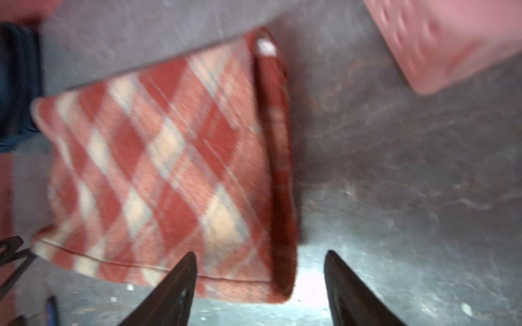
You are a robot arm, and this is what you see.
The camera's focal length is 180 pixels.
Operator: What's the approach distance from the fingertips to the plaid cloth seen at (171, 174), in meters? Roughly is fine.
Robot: 0.09 m
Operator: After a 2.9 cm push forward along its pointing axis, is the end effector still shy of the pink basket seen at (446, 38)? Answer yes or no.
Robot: no
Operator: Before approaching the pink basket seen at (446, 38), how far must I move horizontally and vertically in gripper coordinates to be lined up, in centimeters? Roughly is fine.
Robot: right 7 cm; up 9 cm
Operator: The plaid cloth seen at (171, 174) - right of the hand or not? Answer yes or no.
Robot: no
